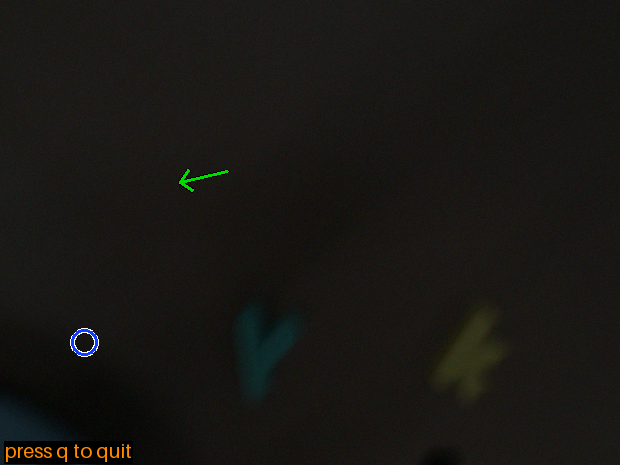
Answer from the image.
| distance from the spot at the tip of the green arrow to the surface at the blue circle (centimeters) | 7.1 |
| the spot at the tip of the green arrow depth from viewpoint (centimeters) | 20.7 |
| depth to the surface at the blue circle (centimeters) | 21.7 |
